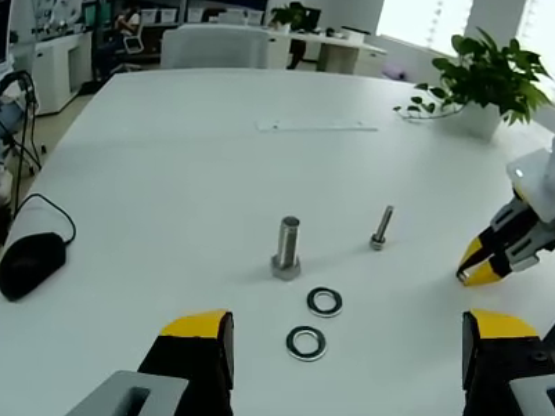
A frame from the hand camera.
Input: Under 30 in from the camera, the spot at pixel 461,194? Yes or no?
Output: Yes.
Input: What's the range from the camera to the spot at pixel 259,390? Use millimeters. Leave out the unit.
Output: 209
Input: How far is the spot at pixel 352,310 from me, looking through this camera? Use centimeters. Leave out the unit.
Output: 27.7
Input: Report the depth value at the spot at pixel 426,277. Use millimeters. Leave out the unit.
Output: 314
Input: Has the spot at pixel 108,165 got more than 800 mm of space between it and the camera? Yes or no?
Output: No.
